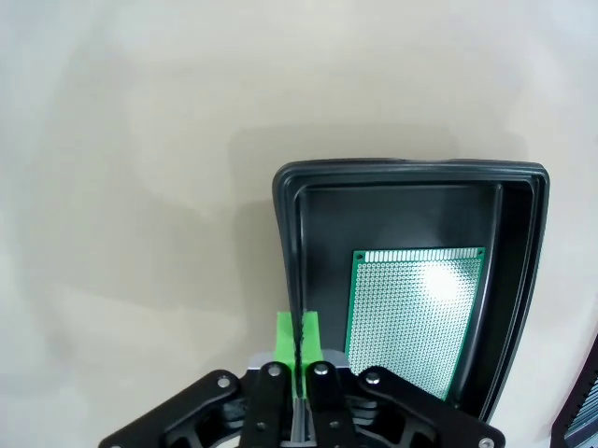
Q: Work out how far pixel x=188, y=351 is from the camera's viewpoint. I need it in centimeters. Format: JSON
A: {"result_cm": 17.1}
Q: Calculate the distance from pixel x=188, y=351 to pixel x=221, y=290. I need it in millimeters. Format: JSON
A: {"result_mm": 44}
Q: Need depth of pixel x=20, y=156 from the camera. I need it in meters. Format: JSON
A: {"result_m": 0.130}
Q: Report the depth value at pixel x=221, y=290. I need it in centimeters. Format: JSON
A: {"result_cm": 16.3}
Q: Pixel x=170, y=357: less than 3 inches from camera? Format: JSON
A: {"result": false}
